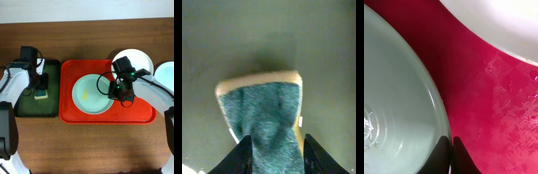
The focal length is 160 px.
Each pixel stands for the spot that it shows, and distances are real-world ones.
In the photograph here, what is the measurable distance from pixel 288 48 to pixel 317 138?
2.97 inches

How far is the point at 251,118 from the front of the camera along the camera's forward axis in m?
0.107

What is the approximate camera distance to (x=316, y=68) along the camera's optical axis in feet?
0.376

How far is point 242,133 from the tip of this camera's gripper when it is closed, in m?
0.028

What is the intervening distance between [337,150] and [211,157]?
0.105 metres

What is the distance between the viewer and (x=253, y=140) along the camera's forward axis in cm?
10.9

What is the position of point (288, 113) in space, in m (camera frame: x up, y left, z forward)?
(-0.018, -0.013, 0.105)

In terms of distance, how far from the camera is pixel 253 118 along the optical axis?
10.7cm

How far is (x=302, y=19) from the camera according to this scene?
0.354 feet

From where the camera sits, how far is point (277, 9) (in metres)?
0.107

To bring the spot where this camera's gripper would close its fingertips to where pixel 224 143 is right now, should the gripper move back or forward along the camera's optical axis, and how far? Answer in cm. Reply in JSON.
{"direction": "forward", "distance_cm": 3.4}

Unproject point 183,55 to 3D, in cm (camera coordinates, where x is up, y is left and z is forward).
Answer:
(2.3, 6.1, 11.6)

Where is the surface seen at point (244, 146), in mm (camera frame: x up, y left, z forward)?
(-29, 12, 78)

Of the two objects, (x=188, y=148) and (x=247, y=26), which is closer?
(x=247, y=26)

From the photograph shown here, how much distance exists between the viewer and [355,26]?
10.7 centimetres

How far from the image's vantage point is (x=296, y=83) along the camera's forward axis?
10.0cm

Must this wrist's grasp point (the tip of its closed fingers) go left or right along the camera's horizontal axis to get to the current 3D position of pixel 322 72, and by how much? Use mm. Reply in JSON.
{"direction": "right", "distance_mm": 35}

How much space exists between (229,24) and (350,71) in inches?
3.69

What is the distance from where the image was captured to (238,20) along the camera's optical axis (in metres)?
0.110

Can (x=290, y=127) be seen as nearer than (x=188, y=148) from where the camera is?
Yes

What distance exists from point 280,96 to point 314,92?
31 mm

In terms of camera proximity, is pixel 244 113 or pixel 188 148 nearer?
pixel 244 113

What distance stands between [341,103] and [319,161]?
70 mm

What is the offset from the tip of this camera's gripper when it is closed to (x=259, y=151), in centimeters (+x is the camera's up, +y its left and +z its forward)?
(-1.1, 1.2, 1.5)
